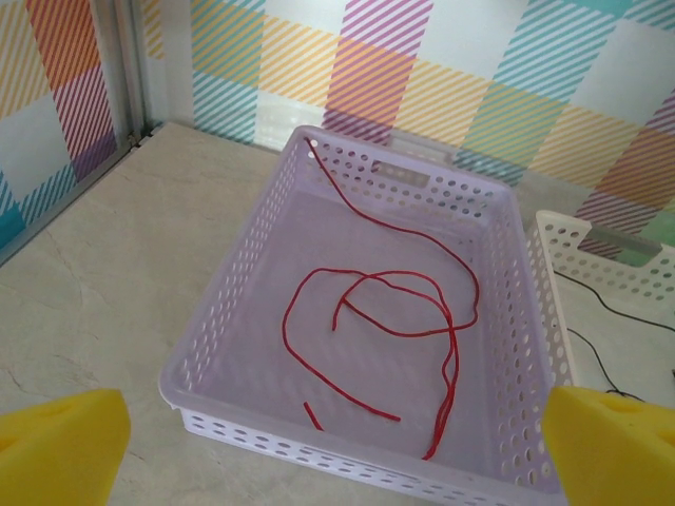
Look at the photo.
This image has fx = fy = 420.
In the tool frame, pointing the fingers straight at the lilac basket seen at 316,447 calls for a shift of 9 mm left and 126 mm down.
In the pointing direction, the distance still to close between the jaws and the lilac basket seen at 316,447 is 92 mm.
